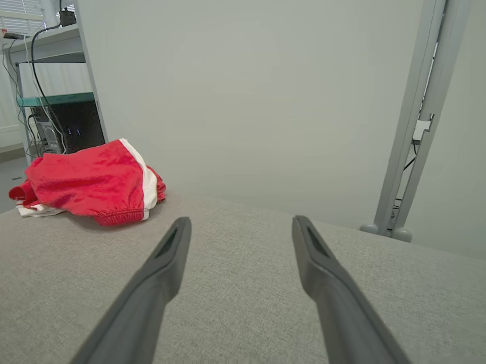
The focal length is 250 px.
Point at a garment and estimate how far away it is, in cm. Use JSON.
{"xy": [89, 184], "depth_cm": 39.7}
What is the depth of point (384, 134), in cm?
52.2
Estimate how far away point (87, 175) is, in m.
0.40
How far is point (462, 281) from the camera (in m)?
0.26
